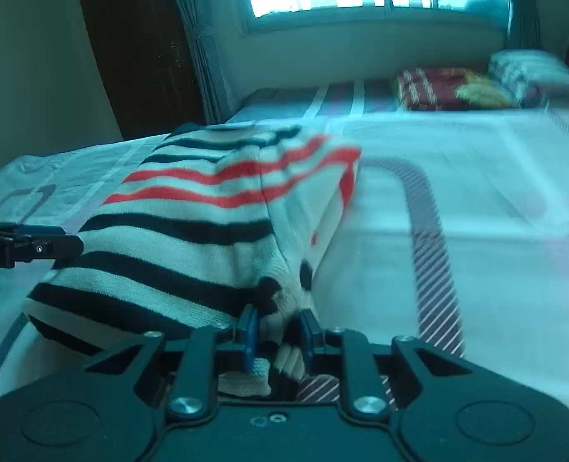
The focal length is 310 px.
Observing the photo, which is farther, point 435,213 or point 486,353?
point 435,213

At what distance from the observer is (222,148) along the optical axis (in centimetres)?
31.0

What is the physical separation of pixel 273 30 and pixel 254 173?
5.683 ft

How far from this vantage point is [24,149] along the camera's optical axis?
1464mm

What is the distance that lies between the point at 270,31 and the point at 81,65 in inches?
57.81

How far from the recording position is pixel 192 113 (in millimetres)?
1976

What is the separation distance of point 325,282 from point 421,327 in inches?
2.75

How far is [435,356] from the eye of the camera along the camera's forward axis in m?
0.076

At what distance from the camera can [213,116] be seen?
6.038 ft

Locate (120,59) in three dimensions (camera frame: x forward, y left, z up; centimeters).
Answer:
(179.9, 118.9, 127.5)

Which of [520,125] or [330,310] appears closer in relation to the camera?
[330,310]

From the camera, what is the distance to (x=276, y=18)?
151.4cm

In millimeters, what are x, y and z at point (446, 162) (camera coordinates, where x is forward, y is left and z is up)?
(299, -173, 76)

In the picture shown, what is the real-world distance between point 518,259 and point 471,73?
57.38 inches

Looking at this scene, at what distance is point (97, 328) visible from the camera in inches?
5.66

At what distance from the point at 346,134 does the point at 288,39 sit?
1550mm

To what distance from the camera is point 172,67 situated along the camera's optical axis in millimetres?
1793

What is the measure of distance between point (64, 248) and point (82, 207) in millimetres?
241

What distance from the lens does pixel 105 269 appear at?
17.3cm

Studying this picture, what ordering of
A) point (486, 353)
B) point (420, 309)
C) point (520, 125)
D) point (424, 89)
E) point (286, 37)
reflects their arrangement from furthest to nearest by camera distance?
1. point (286, 37)
2. point (424, 89)
3. point (520, 125)
4. point (420, 309)
5. point (486, 353)

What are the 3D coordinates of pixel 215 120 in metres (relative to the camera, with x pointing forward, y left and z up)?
(1.842, 0.428, 0.696)

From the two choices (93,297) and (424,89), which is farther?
(424,89)

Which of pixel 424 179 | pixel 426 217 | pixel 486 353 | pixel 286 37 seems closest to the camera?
pixel 486 353
